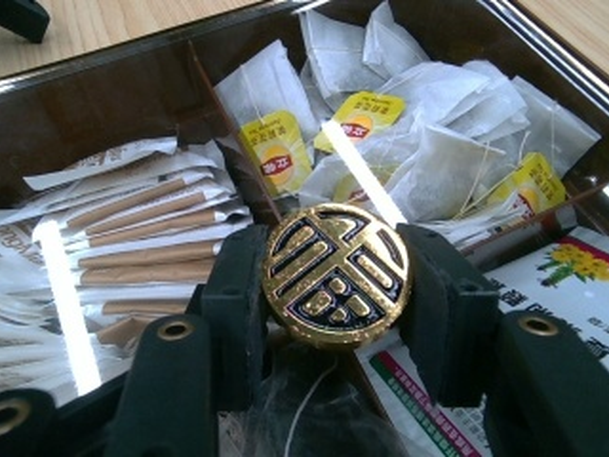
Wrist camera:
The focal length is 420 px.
Compare the depth of the surface at (299, 185) and the surface at (381, 267). Which is farther?
Answer: the surface at (299, 185)
Looking at this photo, is the round gold-and-black knob at (335, 273) farther from the camera than the surface at (354, 101)?
Answer: no
The surface at (162, 258) is less than 20 cm from camera, true?
Answer: yes
Please identify which of the surface at (48, 181) and the surface at (109, 147) is nearest the camera.
Answer: the surface at (48, 181)
The surface at (109, 147) and the round gold-and-black knob at (335, 273): distance?
Answer: around 14.0 cm
How far away does the surface at (101, 77) sit from the point where this was shot?
Answer: around 16.0 cm
